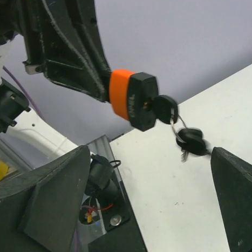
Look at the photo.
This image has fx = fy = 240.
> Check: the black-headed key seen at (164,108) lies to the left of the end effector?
Nope
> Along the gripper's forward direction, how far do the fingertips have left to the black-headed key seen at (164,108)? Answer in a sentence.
Counting only the direction the gripper points, the black-headed key seen at (164,108) is ahead of the jaw tips by 4.0 centimeters.
